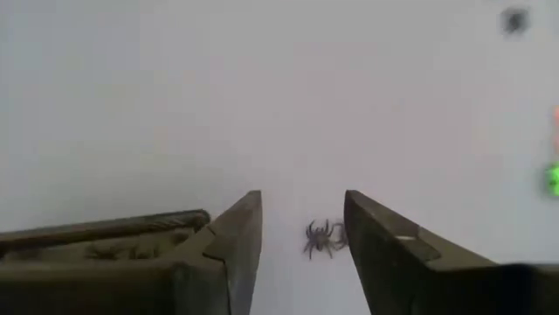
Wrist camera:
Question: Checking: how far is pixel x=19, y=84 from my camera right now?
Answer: 0.212 m.

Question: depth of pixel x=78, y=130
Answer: 0.216 m.

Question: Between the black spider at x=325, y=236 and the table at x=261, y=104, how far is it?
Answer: 0.125 m.

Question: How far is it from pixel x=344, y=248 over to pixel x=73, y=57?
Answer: 0.270 m.

